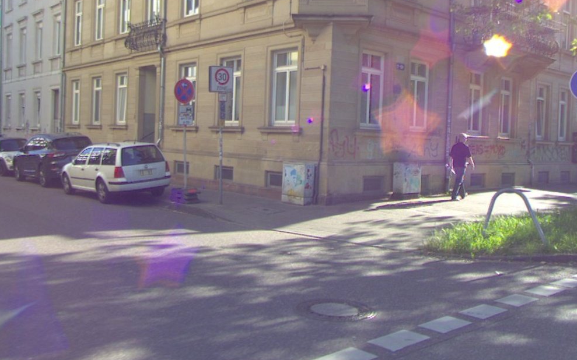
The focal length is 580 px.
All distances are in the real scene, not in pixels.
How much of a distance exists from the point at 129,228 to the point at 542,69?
1719 centimetres

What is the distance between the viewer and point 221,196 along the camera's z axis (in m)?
14.9

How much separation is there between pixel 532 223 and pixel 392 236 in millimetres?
2293

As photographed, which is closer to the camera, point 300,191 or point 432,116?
point 300,191

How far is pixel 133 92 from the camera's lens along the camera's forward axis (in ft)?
69.4

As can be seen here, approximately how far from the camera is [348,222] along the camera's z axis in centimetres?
1136

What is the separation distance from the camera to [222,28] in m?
16.9

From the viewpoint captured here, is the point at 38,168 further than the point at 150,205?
Yes

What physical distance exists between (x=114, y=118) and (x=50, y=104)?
7.39m

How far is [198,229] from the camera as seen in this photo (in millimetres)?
10257

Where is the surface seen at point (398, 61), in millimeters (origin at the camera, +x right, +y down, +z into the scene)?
(2901, -3037, 15457)

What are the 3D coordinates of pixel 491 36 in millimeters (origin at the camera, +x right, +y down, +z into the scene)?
(6486, -4426, 18896)

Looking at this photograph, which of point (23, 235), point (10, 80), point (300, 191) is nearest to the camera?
point (23, 235)

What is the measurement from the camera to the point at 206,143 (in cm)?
1764

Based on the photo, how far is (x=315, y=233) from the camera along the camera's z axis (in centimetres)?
1043

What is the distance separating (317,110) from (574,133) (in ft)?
47.2

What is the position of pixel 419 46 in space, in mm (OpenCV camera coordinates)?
(3579, -3538, 16053)

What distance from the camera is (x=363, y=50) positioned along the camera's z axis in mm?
15462

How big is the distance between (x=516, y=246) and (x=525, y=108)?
42.3 feet

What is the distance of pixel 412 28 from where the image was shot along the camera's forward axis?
1572 centimetres

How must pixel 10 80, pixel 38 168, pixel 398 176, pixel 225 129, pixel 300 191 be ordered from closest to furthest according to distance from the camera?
pixel 300 191
pixel 398 176
pixel 225 129
pixel 38 168
pixel 10 80

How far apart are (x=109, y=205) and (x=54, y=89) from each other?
17.0 m

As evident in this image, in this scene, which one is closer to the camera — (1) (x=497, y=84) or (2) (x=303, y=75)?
(2) (x=303, y=75)
